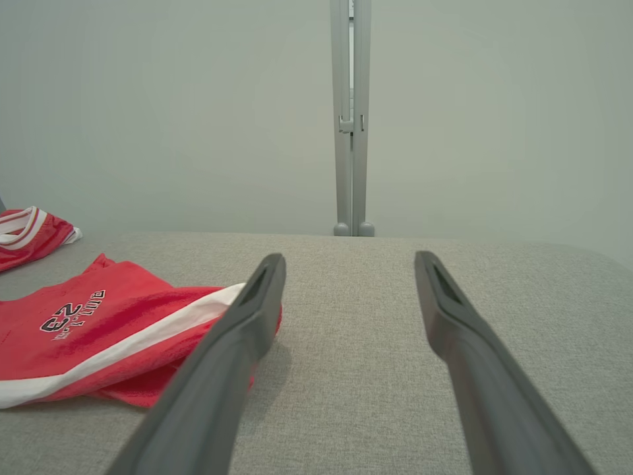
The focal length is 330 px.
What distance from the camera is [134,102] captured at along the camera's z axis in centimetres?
72.5

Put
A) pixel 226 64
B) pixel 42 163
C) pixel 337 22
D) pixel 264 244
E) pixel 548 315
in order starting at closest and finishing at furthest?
pixel 548 315 → pixel 264 244 → pixel 337 22 → pixel 226 64 → pixel 42 163

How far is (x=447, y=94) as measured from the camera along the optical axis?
2.059ft

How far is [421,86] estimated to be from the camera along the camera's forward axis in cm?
62.9

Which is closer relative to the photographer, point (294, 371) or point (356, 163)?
point (294, 371)

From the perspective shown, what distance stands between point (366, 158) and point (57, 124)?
725 mm

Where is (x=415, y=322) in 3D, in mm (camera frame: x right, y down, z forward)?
(97, 84, 313)

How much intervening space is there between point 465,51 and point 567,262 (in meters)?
0.435

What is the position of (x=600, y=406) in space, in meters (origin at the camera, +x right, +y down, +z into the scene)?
(0.217, 0.129, 0.227)

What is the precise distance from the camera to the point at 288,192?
76.7 centimetres

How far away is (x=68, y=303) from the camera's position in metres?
0.337

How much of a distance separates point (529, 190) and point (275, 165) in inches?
22.52

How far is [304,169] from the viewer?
2.415ft

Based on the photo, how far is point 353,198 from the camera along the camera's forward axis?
75.3 cm

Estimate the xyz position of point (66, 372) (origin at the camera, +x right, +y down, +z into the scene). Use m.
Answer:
(-0.183, 0.099, 0.243)

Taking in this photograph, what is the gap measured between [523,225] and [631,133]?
271 mm

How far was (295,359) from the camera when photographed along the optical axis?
0.284 meters

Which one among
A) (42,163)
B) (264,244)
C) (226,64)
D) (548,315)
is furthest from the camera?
(42,163)

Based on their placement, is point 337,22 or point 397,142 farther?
point 397,142

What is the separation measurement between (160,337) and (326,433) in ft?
0.453

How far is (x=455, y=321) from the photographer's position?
8.0cm

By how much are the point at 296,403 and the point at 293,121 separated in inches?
22.90

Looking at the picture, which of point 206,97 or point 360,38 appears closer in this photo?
point 360,38
